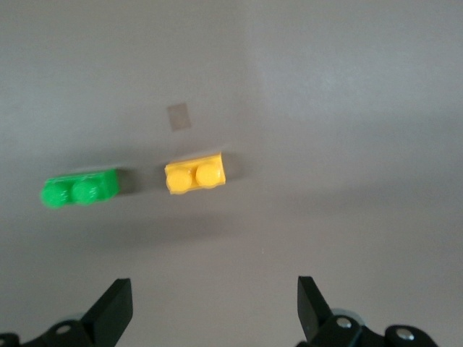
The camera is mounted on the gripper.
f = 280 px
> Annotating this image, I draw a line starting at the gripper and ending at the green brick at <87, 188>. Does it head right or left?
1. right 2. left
2.
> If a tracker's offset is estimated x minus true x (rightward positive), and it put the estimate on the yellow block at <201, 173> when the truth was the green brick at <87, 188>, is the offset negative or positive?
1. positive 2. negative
1.
